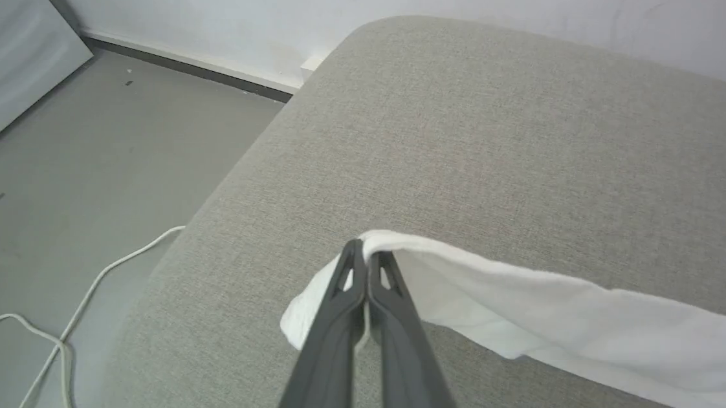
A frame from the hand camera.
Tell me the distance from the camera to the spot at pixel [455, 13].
That's 466 millimeters.

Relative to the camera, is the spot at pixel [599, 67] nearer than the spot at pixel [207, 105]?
yes

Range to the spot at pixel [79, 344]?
It's roughly 583 millimeters from the lens.

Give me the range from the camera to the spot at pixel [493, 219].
About 228 millimeters from the camera.

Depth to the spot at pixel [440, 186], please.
252 millimeters.

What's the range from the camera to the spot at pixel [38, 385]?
About 548 millimeters.

